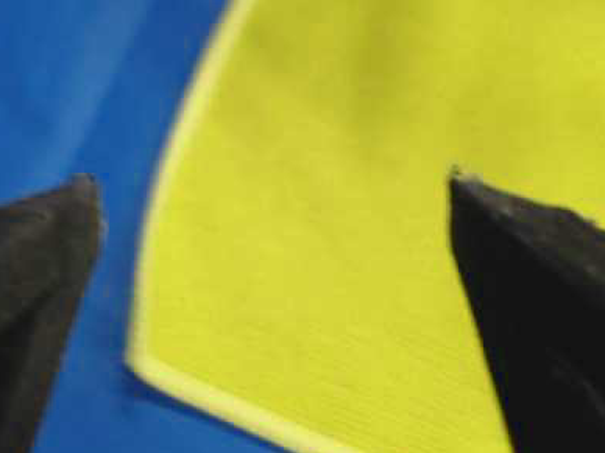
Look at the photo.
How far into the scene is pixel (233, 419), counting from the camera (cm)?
Seen from the camera, pixel (233, 419) lies at a depth of 26.2 cm.
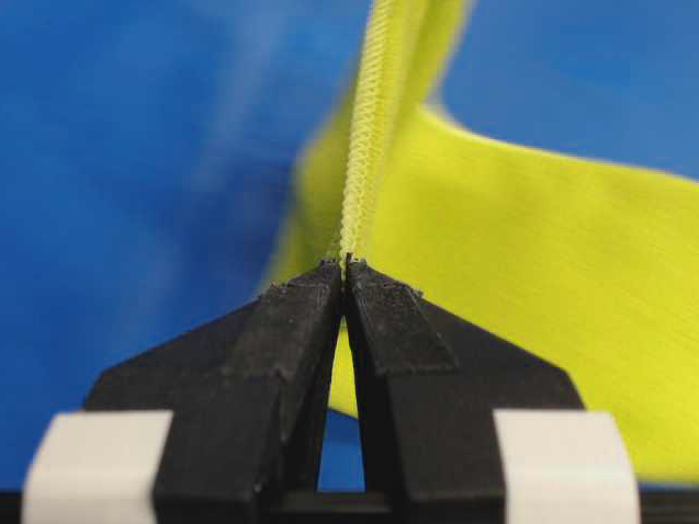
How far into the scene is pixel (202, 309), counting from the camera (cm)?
Seen from the camera, pixel (202, 309) lies at a depth of 27.9 cm.
